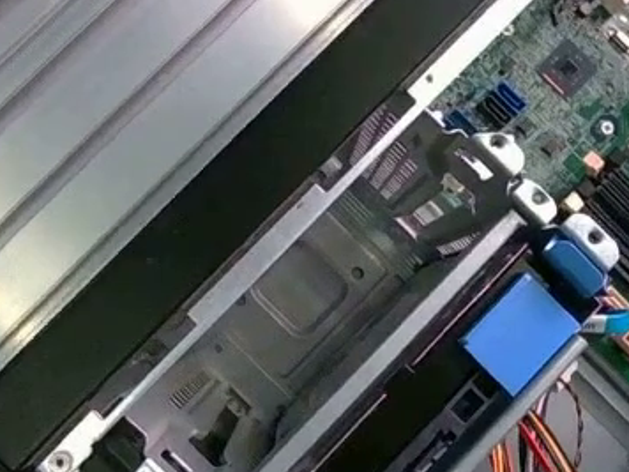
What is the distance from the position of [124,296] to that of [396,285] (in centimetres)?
19.0

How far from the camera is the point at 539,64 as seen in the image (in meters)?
0.328

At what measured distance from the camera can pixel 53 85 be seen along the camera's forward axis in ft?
1.129

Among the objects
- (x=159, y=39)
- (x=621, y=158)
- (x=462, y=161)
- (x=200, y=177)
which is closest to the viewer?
(x=200, y=177)

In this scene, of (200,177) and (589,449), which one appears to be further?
(589,449)

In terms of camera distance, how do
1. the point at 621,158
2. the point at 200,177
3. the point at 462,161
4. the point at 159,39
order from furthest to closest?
the point at 159,39 → the point at 621,158 → the point at 462,161 → the point at 200,177

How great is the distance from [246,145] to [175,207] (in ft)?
0.072

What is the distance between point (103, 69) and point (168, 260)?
0.213 meters

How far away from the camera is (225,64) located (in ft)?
1.137

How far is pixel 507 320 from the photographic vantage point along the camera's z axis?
0.588ft

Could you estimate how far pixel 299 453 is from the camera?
0.589 ft

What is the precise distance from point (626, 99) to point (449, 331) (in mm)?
205

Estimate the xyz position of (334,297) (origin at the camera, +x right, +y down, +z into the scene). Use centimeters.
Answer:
(1.0, 2.9, 33.3)

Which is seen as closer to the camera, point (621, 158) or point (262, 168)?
point (262, 168)

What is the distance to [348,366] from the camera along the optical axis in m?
0.201

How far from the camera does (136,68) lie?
0.346 metres

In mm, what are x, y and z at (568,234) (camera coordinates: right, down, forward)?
(67, 0, 181)

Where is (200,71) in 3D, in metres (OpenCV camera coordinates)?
(-0.055, -0.080, 0.346)

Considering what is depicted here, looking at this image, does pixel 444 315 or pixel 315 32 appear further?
pixel 315 32

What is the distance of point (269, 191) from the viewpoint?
16.5cm

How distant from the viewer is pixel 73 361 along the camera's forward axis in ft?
0.527

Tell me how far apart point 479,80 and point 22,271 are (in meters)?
0.235
